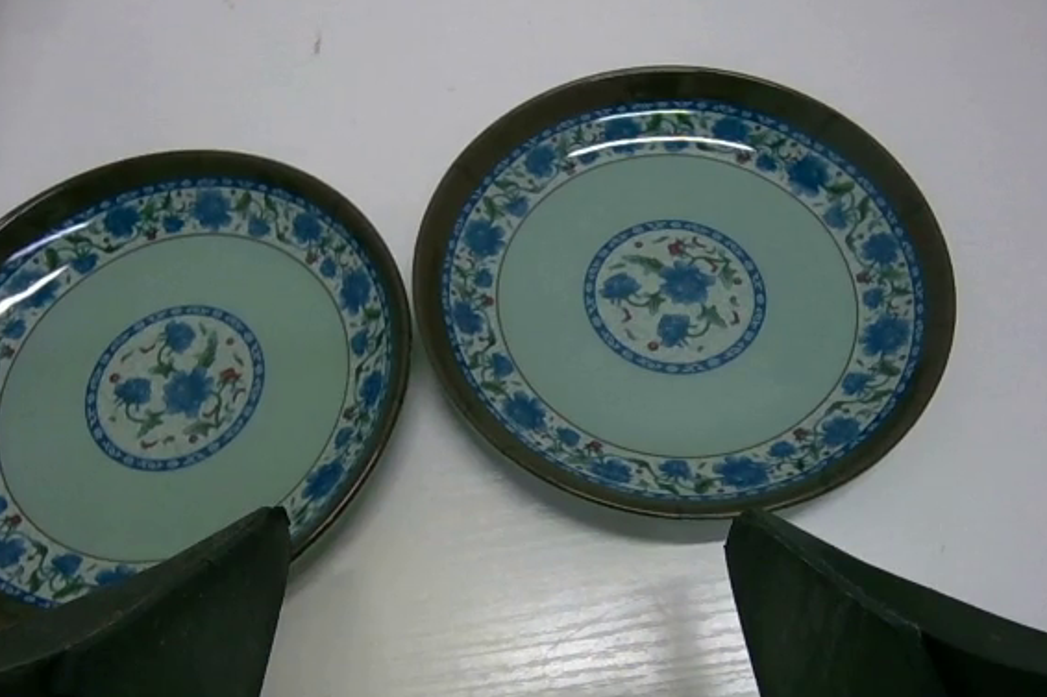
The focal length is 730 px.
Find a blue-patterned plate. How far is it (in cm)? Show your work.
Position in the image: (683, 281)
Opposite edges: (415, 293), (953, 293)
Size in pixels = 953 - 415 = 538 px
Actual size ≈ 15.0 cm
Depth = focal length * actual size / size in pixels = 730 * 15.0 / 538 = 20.4 cm
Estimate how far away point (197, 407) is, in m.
0.211
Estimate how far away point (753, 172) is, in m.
0.233
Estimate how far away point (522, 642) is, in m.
0.182
